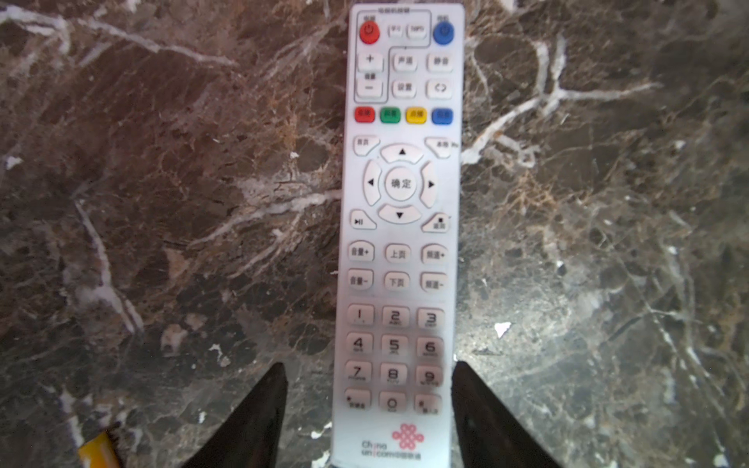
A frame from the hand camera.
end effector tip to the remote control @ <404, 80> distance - 11.0 centimetres.
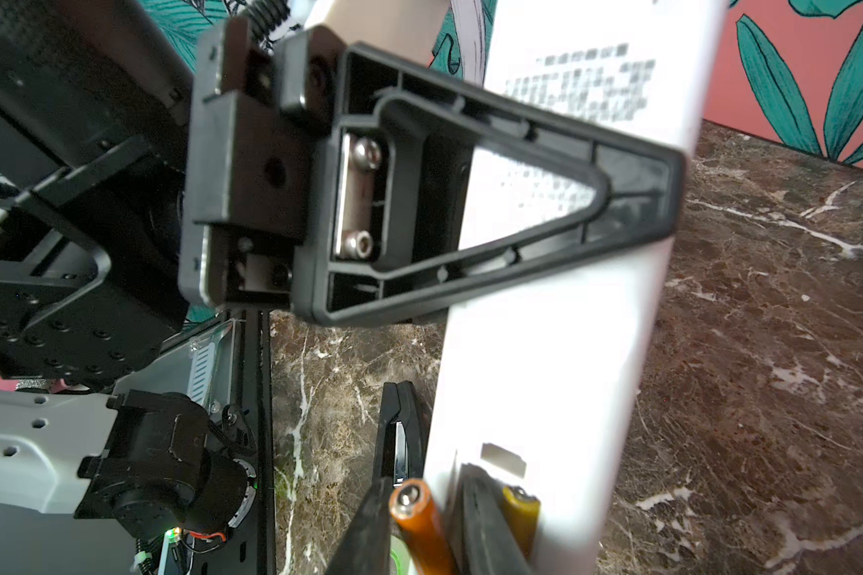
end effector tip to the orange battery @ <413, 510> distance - 2.0 centimetres.
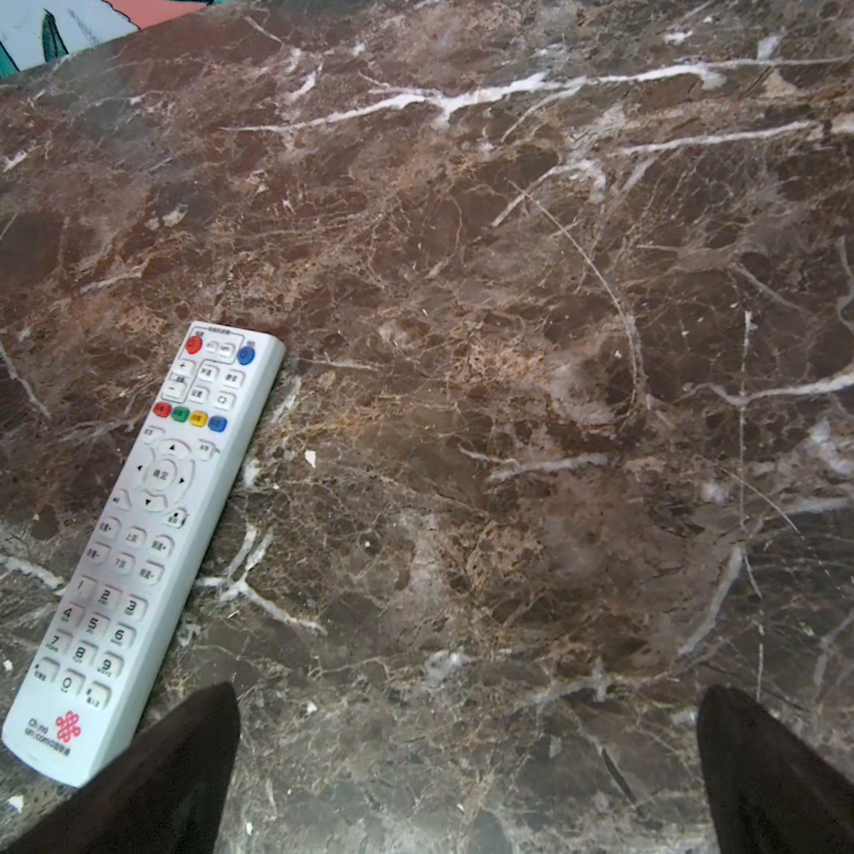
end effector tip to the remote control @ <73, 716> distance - 18.5 centimetres.
